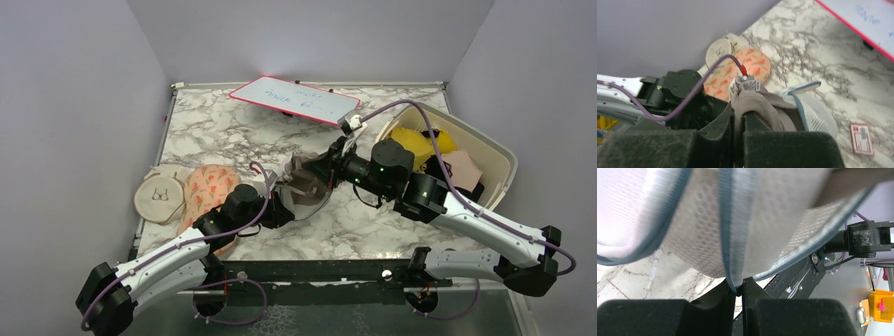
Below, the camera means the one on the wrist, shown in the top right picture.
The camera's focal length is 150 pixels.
the small card seen at [861, 138] len: 2.9 inches.
shallower of the small card seen at [861, 138] and the bra seen at [756, 103]: The bra.
